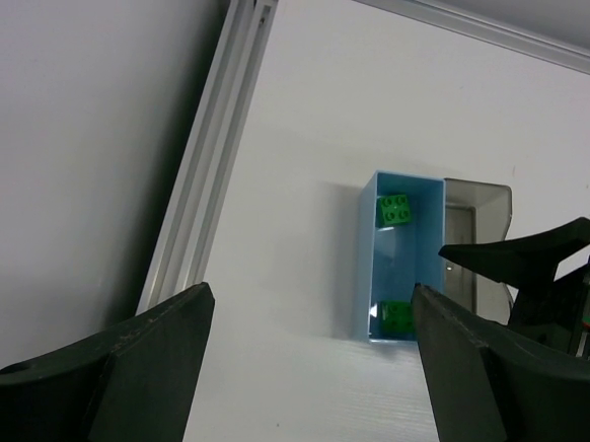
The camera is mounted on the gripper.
Horizontally in the image, which side of the green lego @ x=395, y=207 is the gripper on? -> left
gripper close to the light blue container @ x=397, y=255: should it move right or left to line up? -> right
